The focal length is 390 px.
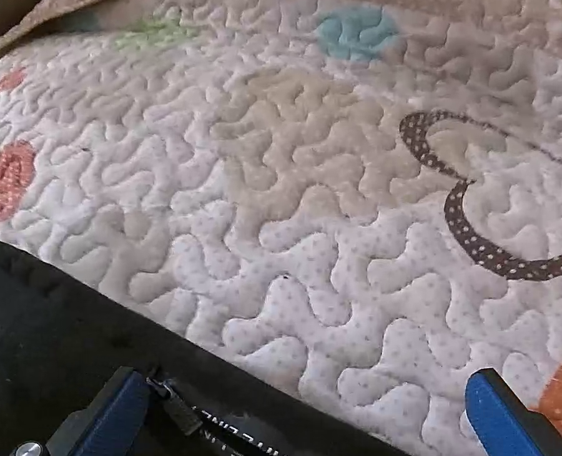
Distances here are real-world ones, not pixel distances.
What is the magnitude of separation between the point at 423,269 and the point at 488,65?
160 millimetres

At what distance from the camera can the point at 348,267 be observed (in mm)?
146

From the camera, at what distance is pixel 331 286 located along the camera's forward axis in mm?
143

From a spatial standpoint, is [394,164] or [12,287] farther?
[394,164]

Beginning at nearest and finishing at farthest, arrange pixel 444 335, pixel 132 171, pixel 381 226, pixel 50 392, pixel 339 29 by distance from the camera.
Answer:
pixel 50 392 < pixel 444 335 < pixel 381 226 < pixel 132 171 < pixel 339 29

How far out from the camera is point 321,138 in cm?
18.4

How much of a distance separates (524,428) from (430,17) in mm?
244

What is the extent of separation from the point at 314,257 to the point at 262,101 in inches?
3.94

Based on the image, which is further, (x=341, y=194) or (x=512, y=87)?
(x=512, y=87)

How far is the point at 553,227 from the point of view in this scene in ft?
0.488

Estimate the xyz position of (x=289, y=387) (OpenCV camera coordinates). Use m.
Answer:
(0.002, 0.055, 0.125)

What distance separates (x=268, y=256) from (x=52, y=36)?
33.8cm

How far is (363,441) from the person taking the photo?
100 millimetres

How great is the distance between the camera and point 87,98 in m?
0.222

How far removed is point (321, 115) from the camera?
0.194 metres

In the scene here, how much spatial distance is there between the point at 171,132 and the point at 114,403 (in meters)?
0.146

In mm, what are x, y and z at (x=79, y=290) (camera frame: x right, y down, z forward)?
(-77, 22, 131)

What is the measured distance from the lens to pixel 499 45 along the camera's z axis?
0.662ft

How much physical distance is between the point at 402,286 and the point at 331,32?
7.44 inches

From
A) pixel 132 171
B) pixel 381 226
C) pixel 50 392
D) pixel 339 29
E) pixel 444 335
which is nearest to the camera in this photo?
pixel 50 392

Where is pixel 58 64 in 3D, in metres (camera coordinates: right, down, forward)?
(-0.185, -0.138, 0.259)

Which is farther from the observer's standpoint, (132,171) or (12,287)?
(132,171)

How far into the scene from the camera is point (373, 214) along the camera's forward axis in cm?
15.8
